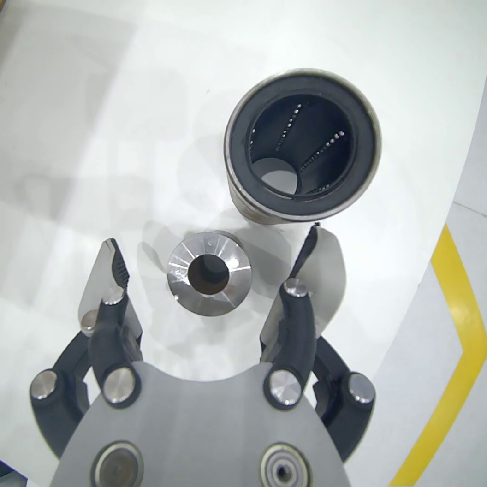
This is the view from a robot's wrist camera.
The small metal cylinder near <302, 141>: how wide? 51 mm.
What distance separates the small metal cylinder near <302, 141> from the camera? 103 mm.
